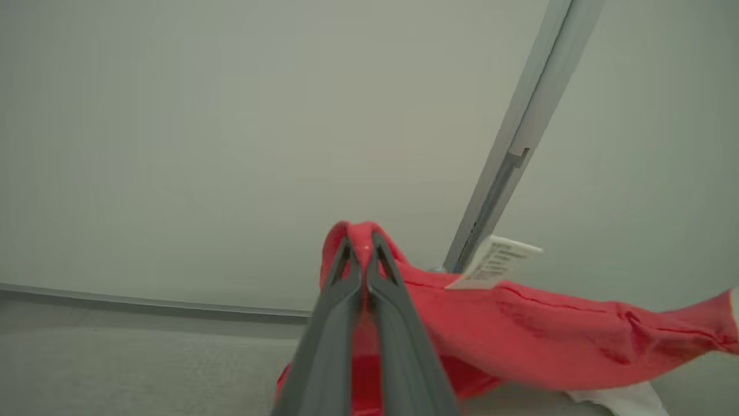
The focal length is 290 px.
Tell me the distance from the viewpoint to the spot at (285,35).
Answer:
29.8 centimetres
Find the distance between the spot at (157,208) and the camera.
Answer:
39.2 centimetres
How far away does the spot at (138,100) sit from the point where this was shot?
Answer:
31.7 centimetres
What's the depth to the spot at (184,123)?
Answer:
33.3 centimetres
